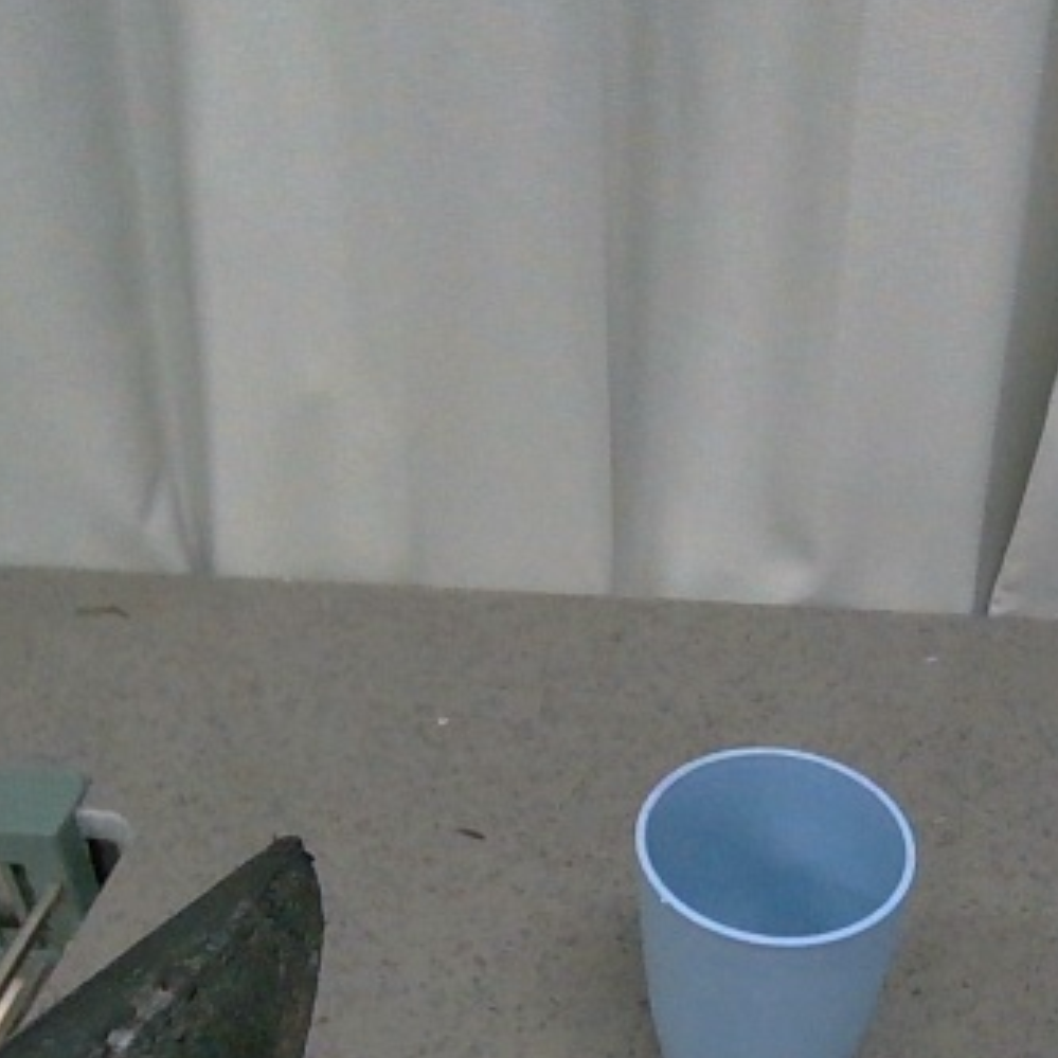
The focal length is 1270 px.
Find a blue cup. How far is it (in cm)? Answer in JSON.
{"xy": [776, 856], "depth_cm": 41.0}
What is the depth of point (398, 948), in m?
0.458
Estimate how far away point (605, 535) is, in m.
0.652
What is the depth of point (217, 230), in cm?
57.4
